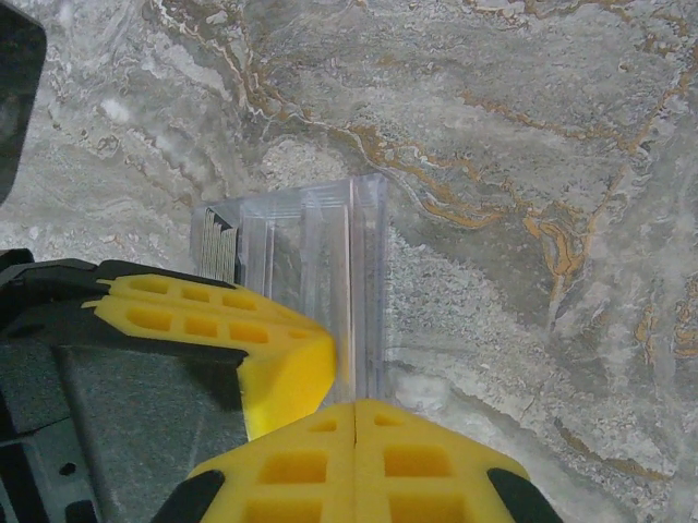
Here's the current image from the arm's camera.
how far away is point (558, 72) from the camera in this shot
Report lengths in inches. Answer in a sentence. Answer: The z-distance from the camera to point (558, 72) is 7.0 inches.
Which has the lower depth value, point (587, 418) or point (118, 140)? Answer in a sentence. Answer: Between point (587, 418) and point (118, 140), the one closer to the camera is point (587, 418).
Is the camera more than 5 inches away from point (452, 121)? Answer: yes
Check if point (118, 380) is closer to camera than point (106, 233). Answer: yes
Distance from camera to point (37, 217): does it exceed 9 inches? Answer: yes
